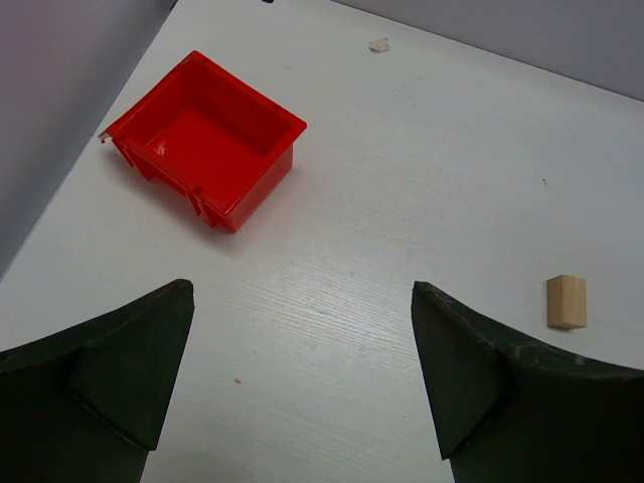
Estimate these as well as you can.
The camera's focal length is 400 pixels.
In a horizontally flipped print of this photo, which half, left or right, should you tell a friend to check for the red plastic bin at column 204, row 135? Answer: Right.
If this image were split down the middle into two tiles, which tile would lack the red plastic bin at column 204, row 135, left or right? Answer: Right.
